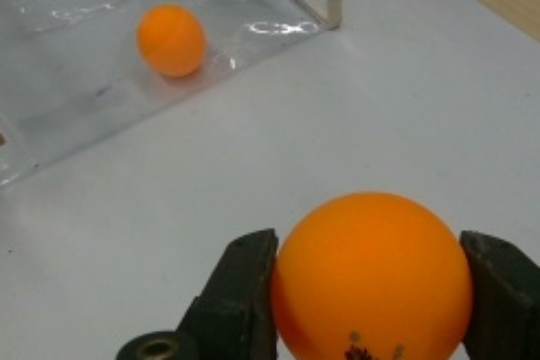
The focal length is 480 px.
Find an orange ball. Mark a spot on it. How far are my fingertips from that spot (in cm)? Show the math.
Where the fingertips would meet: pixel (366, 268), depth: about 11.2 cm
Orange ball: pixel (170, 36), depth: about 27.6 cm
Ahead = object depth - fingertip depth = 27.6 - 11.2 = 16.4 cm
Right of the fingertips: about -10.1 cm
Down from the fingertips: about -12.5 cm
Straight-line distance = sqrt(ahead^2 + right^2 + down^2) = sqrt(16.4^2 + (-10.1)^2 + (-12.5)^2) = 23.0 cm
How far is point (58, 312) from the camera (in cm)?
22.2
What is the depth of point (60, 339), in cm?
21.5
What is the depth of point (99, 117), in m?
0.283
